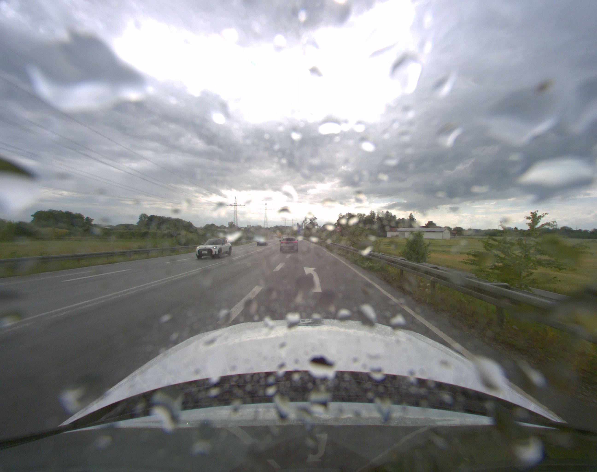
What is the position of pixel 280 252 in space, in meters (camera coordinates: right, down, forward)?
(-2.02, 1.60, 20.25)

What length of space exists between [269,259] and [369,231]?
108 feet

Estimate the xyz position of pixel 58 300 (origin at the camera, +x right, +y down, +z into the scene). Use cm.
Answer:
(-613, 164, 562)

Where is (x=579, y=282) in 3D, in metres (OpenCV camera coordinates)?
(26.82, 4.55, 21.61)

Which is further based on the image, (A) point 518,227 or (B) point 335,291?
(A) point 518,227

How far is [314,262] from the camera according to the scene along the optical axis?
12.9 metres

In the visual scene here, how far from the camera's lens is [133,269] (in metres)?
11.6

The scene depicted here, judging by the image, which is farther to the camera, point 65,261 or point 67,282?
point 65,261

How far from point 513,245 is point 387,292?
12548 millimetres

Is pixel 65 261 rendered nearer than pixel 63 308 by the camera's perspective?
No

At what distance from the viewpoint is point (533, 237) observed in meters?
12.6

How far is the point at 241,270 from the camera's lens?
10415 mm

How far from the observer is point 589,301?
17522 millimetres

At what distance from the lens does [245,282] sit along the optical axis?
7.53 metres

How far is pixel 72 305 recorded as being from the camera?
16.9ft

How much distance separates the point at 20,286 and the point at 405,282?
1279cm

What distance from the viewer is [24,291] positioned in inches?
270

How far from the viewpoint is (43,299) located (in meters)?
5.79

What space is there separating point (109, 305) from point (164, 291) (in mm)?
1422

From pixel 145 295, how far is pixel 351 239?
4003 cm

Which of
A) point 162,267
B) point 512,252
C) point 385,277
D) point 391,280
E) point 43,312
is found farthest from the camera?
point 512,252

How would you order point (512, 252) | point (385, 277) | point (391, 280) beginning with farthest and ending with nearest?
point (512, 252) → point (385, 277) → point (391, 280)

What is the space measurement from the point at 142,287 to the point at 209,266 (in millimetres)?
4714
